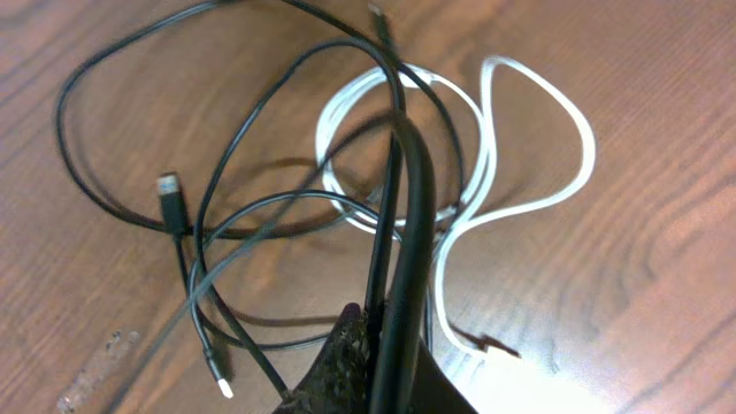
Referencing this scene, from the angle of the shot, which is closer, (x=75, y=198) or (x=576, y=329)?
(x=576, y=329)

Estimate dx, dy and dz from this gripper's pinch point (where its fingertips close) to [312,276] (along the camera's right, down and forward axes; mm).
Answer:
(-36, 14, 164)

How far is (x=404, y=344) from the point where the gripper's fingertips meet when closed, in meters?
0.030

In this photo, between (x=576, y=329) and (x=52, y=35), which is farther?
(x=52, y=35)

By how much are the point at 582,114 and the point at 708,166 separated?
0.088 meters

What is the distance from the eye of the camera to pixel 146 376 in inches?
10.47

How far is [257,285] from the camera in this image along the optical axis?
26.1 cm

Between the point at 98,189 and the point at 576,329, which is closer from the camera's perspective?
the point at 576,329

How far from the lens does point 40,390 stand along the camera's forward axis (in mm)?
271

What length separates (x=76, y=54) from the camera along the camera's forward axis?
0.270 m

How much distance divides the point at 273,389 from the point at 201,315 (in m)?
0.072

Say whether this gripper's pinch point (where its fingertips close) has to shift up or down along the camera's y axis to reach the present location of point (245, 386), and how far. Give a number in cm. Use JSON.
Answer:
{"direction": "down", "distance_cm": 9.3}

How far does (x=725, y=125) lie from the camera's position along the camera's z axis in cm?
24.2

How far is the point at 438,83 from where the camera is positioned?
25.3 cm

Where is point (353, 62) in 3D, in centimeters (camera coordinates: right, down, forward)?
(-0.8, -9.9, 25.7)

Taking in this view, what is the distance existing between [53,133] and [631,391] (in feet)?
1.452

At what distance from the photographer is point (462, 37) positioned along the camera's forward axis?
25.3cm

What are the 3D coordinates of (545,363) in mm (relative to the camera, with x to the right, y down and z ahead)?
(121, 106, 248)

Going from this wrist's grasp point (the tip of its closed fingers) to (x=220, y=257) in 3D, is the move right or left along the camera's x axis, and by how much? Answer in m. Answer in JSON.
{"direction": "left", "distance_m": 0.101}

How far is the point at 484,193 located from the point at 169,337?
24.3cm

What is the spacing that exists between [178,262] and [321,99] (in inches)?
6.03

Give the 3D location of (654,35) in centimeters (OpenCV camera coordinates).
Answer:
(19.2, -11.3, 24.5)

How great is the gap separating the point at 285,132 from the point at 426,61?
108mm

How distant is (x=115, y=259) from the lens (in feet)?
0.878

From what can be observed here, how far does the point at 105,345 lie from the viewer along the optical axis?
0.268 metres
